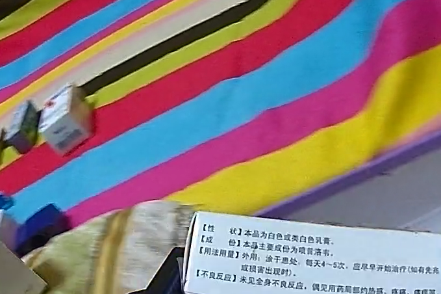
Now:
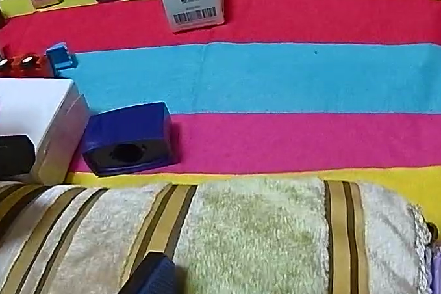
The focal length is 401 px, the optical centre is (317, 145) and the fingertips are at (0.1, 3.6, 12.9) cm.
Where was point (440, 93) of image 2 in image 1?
[230, 115]
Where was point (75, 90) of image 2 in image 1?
[6, 216]
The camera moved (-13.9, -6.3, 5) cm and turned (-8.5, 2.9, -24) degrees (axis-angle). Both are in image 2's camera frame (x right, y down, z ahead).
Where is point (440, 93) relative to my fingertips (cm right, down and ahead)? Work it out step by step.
In image 1: (230, 115)
Lens distortion: small
Without the rotation = (230, 115) rotated by (8.5, -2.9, 24) degrees = (239, 16)
Parallax in x = 239 - 440 = -201 px
Pixels from centre = 239 - 317 = -78 px
Depth = (focal length * move right - pixels from centre * move ahead) / parallax = (401 * (-13.9) - (-78) * 5) / (-201) = (-5573.9 - (-390)) / (-201) = -5183.9 / (-201) = 25.8 cm
Right of the camera: about 8.3 cm
Down from the camera: about -3.5 cm
From the fingertips = (right, down, depth) - fingertips = (8.3, -3.5, 25.8) - (0.1, 3.6, 12.9) = (8.2, -7.1, 12.9) cm
Would the fingertips close on that exact spot? no
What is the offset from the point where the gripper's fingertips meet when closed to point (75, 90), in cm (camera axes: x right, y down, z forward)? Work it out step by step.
In image 1: (6, 216)
Lens distortion: too large to triangulate
Depth by eye: about 20.5 cm
Right of the camera: about -14.4 cm
Down from the camera: about -3.3 cm
From the fingertips = (right, down, depth) - fingertips = (-14.4, -3.3, 20.5) - (0.1, 3.6, 12.9) = (-14.5, -6.9, 7.6) cm
Would the fingertips close on that exact spot? no
